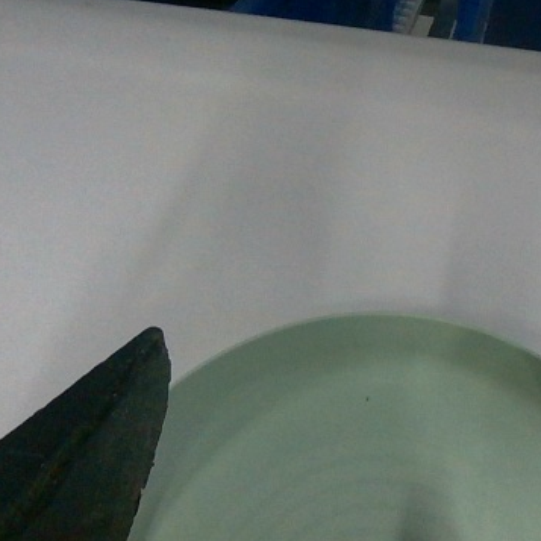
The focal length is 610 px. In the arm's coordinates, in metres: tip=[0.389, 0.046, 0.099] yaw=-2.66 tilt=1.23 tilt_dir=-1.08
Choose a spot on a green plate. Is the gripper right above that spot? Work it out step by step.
Green plate: at (358, 440)
Where the gripper would land: (399, 507)
Error right in the image ≈ -0.012 m
Error up in the image ≈ 0.019 m
Image right, in the arm's axes = (cos(yaw), sin(yaw)) = (cos(-2.66), sin(-2.66)) = (-0.886, -0.463)
Image up, in the arm's axes = (-sin(yaw), cos(yaw)) = (0.463, -0.886)
Move = error right × image right + error up × image up = -0.012 × (-0.886, -0.463) + 0.019 × (0.463, -0.886) = (0.019, -0.011) m
Target = tip + move = (0.389, 0.046) + (0.019, -0.011) = (0.408, 0.035) m
Length of the move = √(0.019² + (-0.011)²) = 0.022 m
Lined up (within 0.02 m)? 0.022 ≥ 0.02, so no
